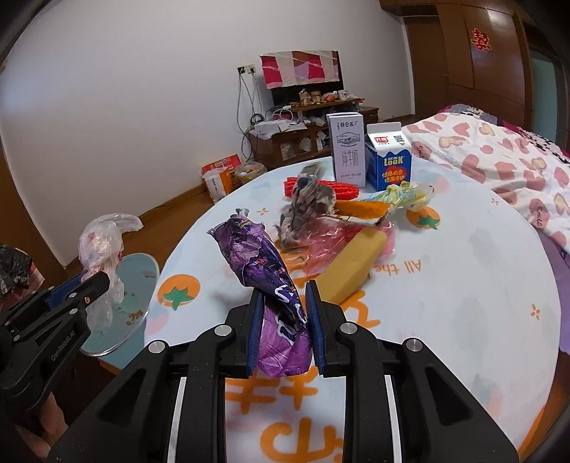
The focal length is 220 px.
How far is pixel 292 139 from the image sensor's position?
5.789 ft

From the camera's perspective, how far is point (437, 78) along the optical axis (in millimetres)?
2206

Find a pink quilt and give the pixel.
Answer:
(517, 164)

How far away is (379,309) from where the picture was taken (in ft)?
0.616

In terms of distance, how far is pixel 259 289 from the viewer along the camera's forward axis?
0.363 ft

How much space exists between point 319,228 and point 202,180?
198.7cm

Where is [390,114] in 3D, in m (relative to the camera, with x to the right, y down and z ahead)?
(1.769, -1.943, 2.884)

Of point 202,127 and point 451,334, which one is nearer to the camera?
point 451,334

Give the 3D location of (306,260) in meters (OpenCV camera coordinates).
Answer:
(0.030, 0.032, 0.261)

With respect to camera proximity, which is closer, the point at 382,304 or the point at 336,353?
the point at 336,353

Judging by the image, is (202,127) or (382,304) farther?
(202,127)

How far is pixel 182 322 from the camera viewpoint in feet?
0.686

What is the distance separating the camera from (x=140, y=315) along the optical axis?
0.411 m

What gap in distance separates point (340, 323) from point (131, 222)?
0.281 metres

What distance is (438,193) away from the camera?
30.0 centimetres

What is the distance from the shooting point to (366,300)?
200 millimetres

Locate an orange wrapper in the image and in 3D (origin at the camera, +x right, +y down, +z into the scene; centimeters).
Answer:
[363, 208], at (8.7, -2.6, 22.1)

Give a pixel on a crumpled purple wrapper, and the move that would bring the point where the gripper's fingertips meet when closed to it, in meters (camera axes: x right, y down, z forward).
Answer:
[262,264], offset (-0.012, -0.019, -0.002)

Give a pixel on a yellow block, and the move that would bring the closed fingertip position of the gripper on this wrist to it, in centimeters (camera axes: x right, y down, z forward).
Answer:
(353, 267), offset (6.5, -0.5, 6.4)

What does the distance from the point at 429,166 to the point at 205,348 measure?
18.81 inches

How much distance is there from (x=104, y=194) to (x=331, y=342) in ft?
7.267

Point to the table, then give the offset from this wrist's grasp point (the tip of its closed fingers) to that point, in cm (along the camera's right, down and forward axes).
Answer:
(463, 285), offset (19.6, 1.9, 4.3)

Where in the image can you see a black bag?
(13, 267)
